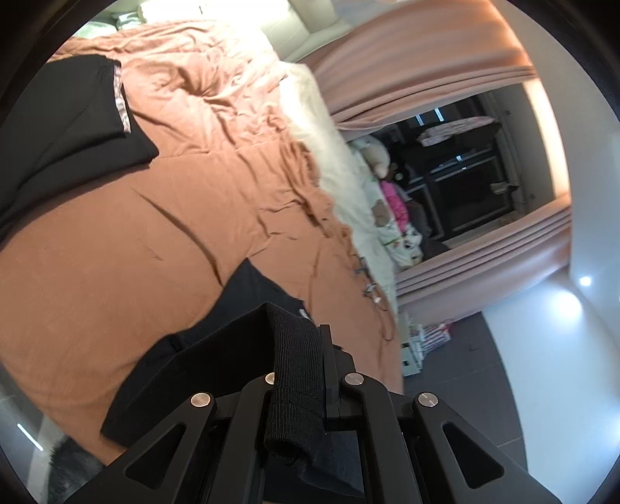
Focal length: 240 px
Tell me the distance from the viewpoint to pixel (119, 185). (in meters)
The depth is 0.235m.
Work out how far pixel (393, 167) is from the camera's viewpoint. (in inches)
Maybe 74.9in.
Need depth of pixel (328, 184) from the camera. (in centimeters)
It's roughly 98.3cm from the lens.
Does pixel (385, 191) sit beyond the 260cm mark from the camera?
No
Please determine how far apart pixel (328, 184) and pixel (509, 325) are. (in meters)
I'd say 1.958m.
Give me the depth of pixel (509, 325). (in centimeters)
153.1cm from the camera.
